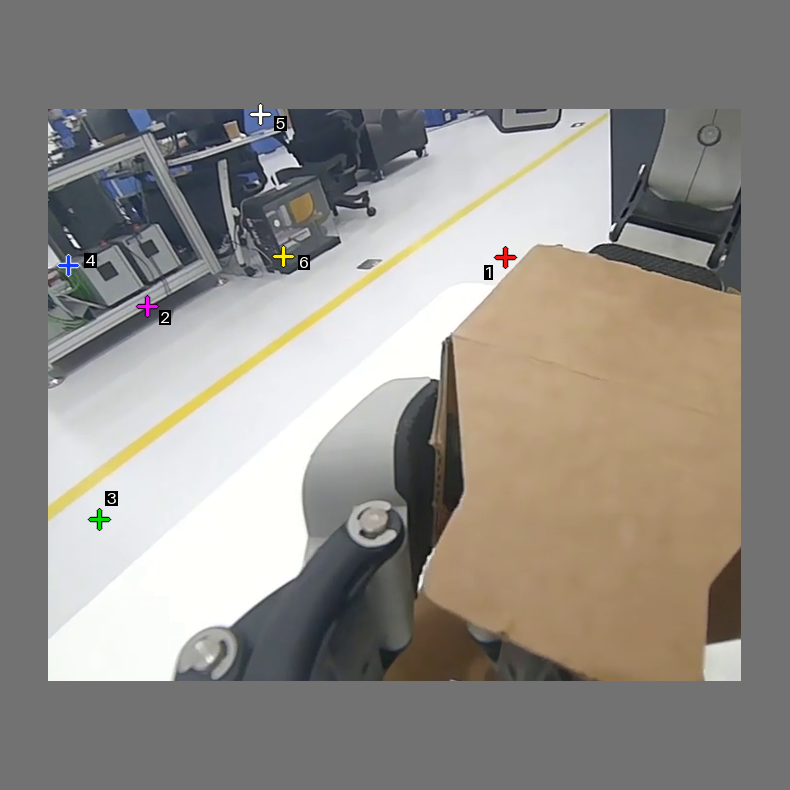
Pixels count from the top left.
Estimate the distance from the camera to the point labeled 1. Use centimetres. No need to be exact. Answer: 230
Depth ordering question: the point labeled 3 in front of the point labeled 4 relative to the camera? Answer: yes
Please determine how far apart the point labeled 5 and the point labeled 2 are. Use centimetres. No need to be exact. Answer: 345
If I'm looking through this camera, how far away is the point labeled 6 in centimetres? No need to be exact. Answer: 291
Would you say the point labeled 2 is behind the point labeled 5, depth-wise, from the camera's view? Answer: no
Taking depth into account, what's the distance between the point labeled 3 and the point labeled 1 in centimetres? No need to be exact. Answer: 200
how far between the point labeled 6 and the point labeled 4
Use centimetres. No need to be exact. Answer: 114
